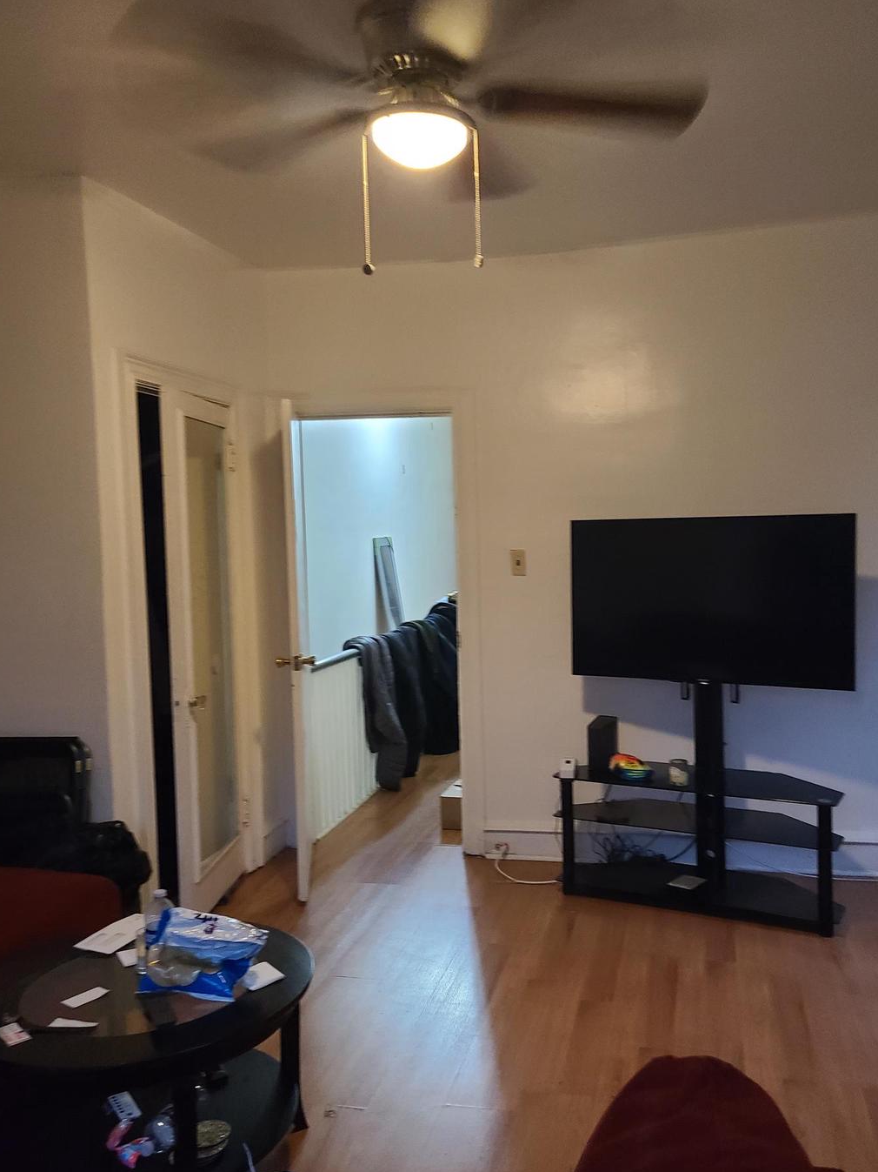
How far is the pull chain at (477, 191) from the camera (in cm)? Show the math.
Edges: (477, 130), (479, 268)
True size: about 32.5 cm
Apparent size = sqrt((479 - 477)^2 + (268 - 130)^2) = 138 px
Focal length: about 1000 px
Depth = focal length * true size / apparent size = 1000 * 32.5 / 138 = 235.5 cm
